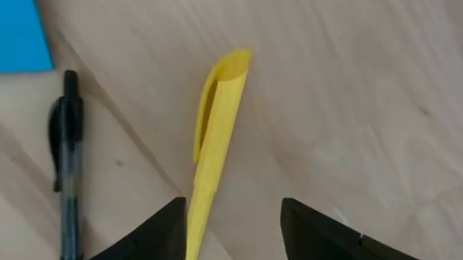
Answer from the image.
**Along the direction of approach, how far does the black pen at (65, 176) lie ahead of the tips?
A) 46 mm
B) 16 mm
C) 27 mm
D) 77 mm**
C) 27 mm

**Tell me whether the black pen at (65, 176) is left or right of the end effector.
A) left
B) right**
A) left

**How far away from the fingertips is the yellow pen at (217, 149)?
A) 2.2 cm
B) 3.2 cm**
B) 3.2 cm

